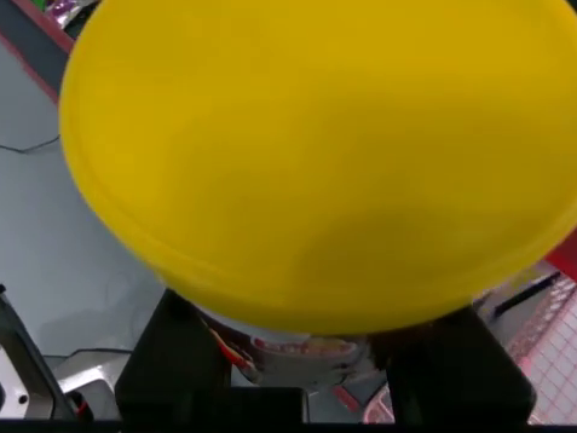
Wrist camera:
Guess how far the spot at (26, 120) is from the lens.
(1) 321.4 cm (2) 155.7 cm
2
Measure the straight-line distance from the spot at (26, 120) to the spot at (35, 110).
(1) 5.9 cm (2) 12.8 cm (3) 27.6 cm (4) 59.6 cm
1
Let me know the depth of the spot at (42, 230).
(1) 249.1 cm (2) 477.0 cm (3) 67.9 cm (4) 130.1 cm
4
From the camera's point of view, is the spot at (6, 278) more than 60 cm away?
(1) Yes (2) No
1
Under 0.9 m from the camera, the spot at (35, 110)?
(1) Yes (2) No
2
